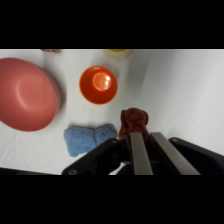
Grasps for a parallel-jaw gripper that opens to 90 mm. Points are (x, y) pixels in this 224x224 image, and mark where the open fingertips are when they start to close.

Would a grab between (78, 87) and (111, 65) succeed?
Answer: Yes

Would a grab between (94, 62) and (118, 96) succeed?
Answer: Yes

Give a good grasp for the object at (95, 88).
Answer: [[96, 62], [115, 99]]

